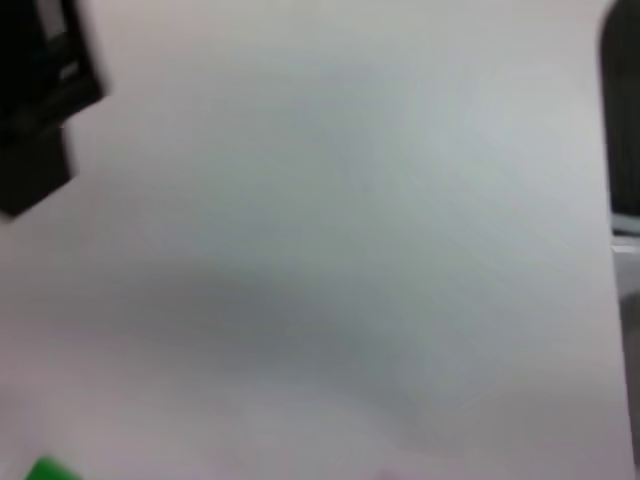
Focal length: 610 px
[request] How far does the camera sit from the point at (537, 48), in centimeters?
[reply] 27.0 centimeters
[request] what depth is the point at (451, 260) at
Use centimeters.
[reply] 24.1 centimeters
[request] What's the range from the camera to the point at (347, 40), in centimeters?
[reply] 26.2 centimeters
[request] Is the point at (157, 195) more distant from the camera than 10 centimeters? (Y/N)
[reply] Y
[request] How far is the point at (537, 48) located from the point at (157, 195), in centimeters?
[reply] 17.5 centimeters
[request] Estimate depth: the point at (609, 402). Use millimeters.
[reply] 233 millimeters
